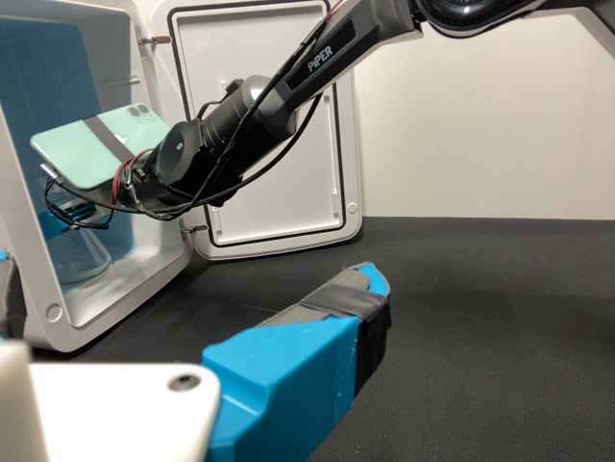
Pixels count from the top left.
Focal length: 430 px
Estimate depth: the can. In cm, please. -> I don't see any can in this image.
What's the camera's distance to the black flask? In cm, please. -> The camera can't see the black flask from here.
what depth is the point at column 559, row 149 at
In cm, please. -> I'd estimate 67.9 cm.
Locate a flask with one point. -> column 80, row 258
